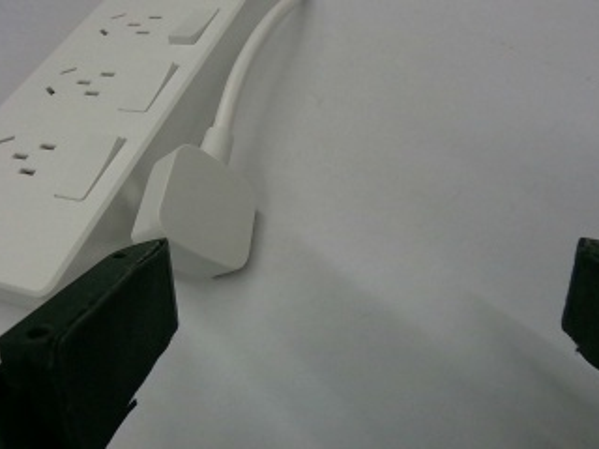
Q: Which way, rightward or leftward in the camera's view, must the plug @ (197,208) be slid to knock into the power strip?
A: leftward
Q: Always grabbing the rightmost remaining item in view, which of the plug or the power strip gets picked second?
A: the power strip
